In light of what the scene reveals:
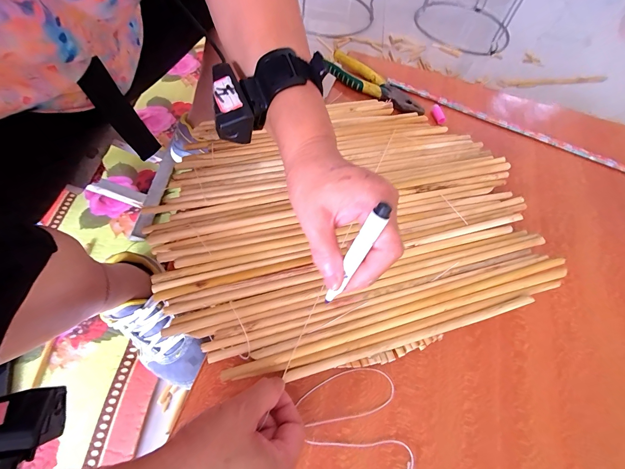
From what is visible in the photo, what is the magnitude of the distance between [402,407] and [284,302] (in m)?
0.142

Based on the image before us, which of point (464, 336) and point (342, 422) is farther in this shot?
point (464, 336)

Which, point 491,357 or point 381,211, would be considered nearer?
point 381,211

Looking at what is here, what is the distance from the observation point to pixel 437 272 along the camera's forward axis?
1.001 feet

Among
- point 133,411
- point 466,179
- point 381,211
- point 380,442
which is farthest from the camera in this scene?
point 133,411

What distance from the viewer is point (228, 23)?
0.877 feet

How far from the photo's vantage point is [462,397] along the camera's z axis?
268 millimetres

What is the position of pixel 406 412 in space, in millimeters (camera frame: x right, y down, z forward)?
(84, 161, 261)

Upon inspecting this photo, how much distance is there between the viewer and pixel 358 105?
1.409 feet

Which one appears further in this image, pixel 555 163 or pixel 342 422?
pixel 555 163

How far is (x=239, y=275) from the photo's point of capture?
28.9cm

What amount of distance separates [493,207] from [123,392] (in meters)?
0.580

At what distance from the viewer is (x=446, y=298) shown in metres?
0.287

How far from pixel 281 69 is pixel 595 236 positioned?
0.442 metres

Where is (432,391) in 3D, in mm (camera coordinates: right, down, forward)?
(113, 147, 270)

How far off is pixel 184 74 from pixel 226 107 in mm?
720

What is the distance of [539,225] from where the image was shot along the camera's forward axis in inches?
14.96

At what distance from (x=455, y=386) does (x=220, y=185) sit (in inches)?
12.69

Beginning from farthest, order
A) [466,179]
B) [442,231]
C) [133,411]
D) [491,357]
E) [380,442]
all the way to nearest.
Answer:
1. [133,411]
2. [466,179]
3. [442,231]
4. [491,357]
5. [380,442]

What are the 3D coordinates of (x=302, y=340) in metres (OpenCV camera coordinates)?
(-0.009, 0.095, 0.259)

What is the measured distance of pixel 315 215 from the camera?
20.8cm

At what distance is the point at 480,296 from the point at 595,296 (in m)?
0.157

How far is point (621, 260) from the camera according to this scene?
357 mm
